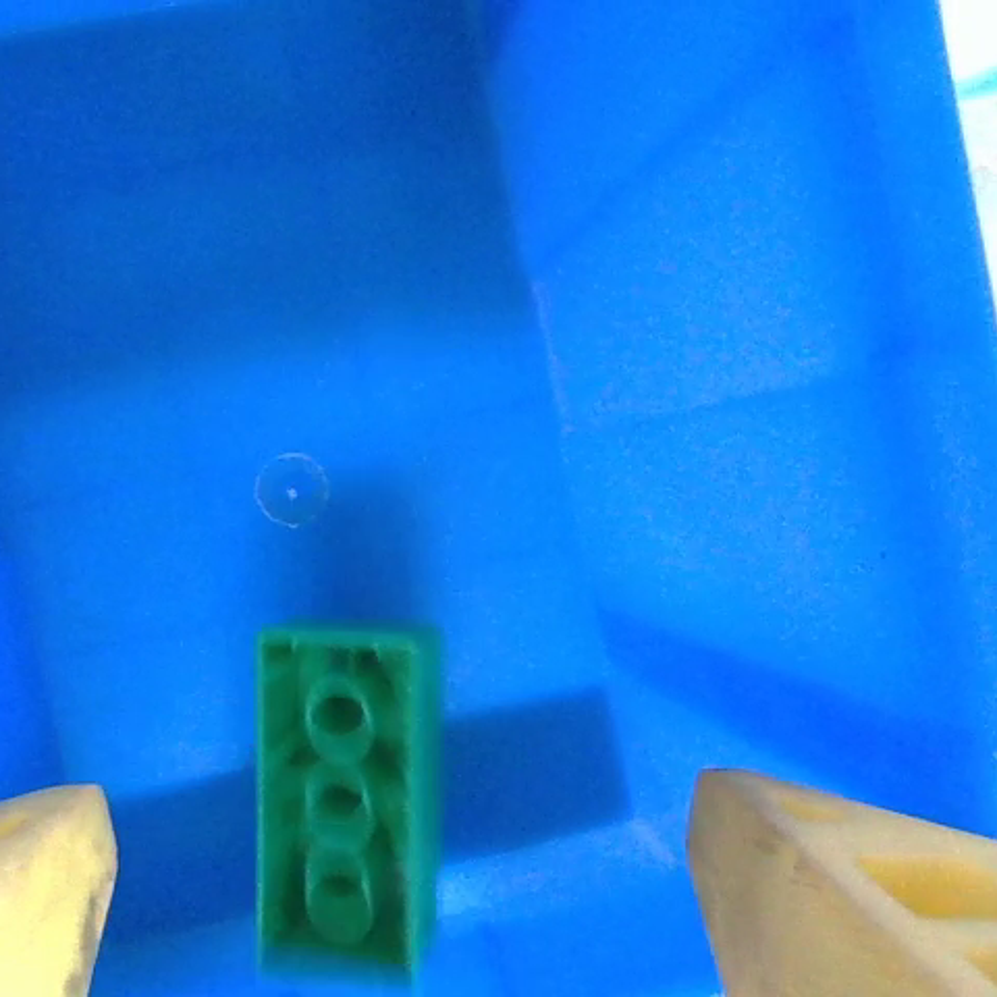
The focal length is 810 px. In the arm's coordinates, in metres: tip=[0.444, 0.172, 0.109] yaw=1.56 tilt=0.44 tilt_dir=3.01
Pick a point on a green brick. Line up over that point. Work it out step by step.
Green brick: pixel (347, 696)
Where the gripper would land: (381, 710)
Error right in the image ≈ -0.006 m
Error up in the image ≈ 0.002 m
Image right, in the arm's axes = (cos(yaw), sin(yaw)) = (cos(1.56), sin(1.56)) = (0.011, 1.000)
Image up, in the arm's axes = (-sin(yaw), cos(yaw)) = (-1.000, 0.011)
Move = error right × image right + error up × image up = -0.006 × (0.011, 1.000) + 0.002 × (-1.000, 0.011) = (-0.002, -0.006) m
Goal = tip + move = (0.444, 0.172) + (-0.002, -0.006) = (0.442, 0.166) m
Length of the move = √((-0.002)² + (-0.006)²) = 0.006 m
Already lined up (within 0.02 m)? 0.006 < 0.02, so yes
